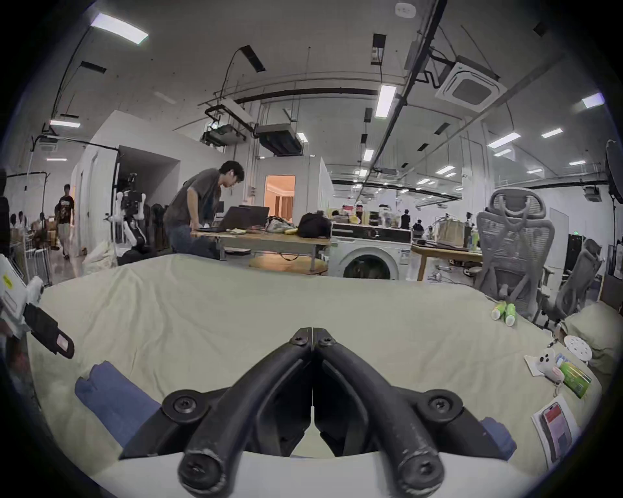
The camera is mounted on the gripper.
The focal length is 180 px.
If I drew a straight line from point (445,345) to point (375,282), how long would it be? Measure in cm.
55.4 cm
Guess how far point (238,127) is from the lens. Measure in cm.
It's roughly 478.9 cm from the lens.
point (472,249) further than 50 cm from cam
Yes
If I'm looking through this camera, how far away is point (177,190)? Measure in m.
I'd say 3.772 m.
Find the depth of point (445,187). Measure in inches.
The camera is 242.5 in from point (445,187).
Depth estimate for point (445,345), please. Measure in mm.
Roughly 348 mm.
